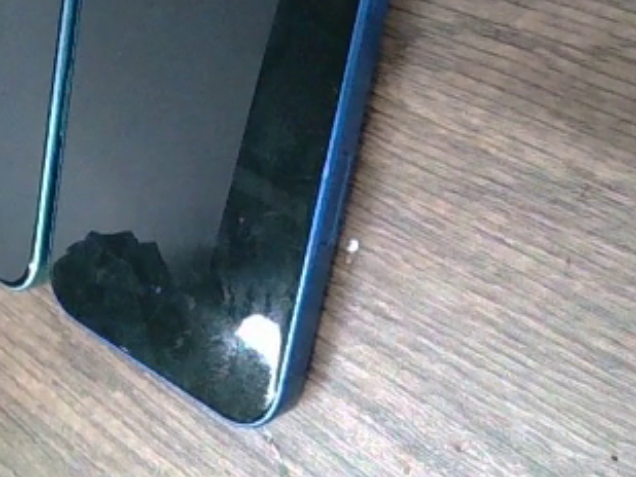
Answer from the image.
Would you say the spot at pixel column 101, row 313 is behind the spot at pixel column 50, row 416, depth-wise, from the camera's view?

No

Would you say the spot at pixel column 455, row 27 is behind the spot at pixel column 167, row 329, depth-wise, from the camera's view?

No

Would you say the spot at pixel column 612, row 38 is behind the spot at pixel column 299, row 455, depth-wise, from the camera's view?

No

